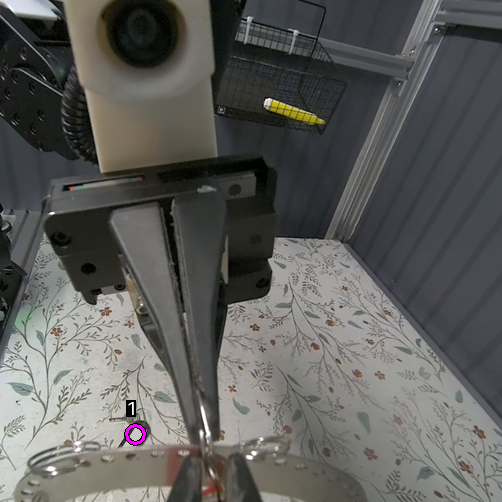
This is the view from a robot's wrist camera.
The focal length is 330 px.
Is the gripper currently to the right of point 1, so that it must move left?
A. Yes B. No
A

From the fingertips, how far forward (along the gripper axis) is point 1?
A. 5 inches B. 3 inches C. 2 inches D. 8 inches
D

